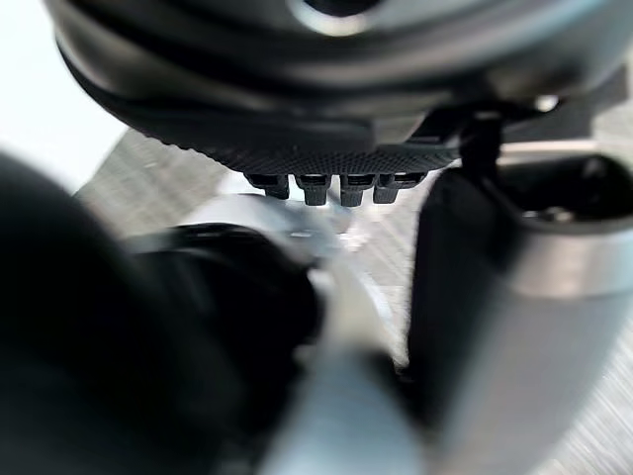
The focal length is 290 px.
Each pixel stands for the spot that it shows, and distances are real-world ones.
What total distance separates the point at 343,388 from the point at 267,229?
9.2 centimetres

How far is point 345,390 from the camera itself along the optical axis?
6.8cm

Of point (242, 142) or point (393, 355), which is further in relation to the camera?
point (393, 355)

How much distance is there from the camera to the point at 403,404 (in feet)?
0.227

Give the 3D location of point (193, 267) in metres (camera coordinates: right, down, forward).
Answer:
(-0.035, 0.004, 0.076)

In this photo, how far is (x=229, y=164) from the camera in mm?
76

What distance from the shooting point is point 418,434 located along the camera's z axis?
6.6cm

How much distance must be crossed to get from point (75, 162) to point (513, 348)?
745 millimetres

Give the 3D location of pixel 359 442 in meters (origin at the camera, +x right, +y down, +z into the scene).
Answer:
(0.006, 0.041, 0.063)

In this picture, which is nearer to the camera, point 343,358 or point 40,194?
point 40,194

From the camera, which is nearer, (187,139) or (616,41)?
(616,41)

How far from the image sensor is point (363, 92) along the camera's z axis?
4.6 centimetres

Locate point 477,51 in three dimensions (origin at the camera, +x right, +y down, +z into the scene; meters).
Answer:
(0.020, -0.027, 0.041)

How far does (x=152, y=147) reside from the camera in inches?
24.65

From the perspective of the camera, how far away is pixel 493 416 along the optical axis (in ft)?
0.190

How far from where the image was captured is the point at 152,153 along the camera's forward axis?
63.0 centimetres

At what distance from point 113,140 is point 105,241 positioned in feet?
2.303

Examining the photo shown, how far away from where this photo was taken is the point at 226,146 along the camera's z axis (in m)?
0.061

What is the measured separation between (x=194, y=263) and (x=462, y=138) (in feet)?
0.224

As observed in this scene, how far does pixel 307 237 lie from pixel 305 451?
97 mm

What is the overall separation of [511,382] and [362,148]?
0.169ft
